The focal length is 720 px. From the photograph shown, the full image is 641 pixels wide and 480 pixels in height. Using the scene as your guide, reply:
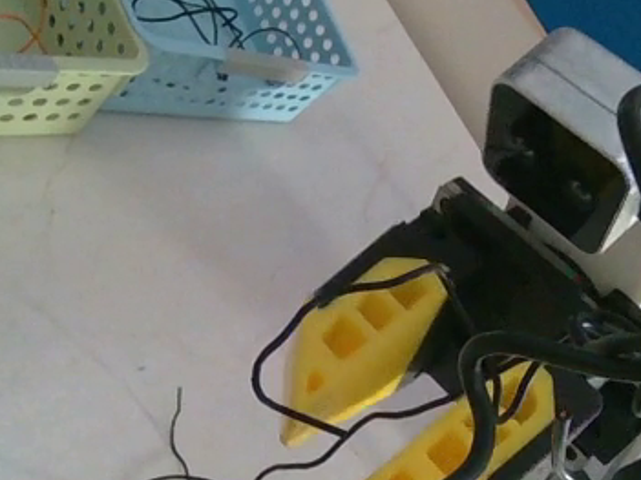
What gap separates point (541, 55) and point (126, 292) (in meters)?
0.33

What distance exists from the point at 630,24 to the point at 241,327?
543 mm

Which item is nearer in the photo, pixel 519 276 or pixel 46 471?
pixel 519 276

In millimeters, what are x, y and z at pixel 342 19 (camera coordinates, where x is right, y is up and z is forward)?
(24, 235, 798)

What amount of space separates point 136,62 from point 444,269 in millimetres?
283

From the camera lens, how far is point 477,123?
2.901ft

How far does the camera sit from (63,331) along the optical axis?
40.2 cm

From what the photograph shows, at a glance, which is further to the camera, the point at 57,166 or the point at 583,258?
the point at 57,166

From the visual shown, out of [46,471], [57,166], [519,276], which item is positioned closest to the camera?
[519,276]

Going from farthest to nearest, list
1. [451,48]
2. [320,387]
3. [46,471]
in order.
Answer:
[451,48]
[46,471]
[320,387]

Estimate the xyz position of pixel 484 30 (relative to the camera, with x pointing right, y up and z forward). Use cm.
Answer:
(19.1, 24.2, 85.9)

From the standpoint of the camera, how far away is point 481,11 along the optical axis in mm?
856

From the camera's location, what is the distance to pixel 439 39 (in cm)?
89.5

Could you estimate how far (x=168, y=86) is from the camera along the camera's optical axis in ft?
1.65

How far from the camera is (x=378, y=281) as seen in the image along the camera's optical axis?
0.21 metres

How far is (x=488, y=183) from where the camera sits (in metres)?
0.83

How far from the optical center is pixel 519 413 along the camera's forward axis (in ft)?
0.62

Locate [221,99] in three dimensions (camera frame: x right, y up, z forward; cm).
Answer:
(-7.3, 10.3, 54.8)

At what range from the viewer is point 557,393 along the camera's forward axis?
0.19m

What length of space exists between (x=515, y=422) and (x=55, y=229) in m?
0.33

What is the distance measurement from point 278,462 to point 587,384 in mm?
294

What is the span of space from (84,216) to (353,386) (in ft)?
0.99

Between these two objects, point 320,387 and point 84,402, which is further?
point 84,402
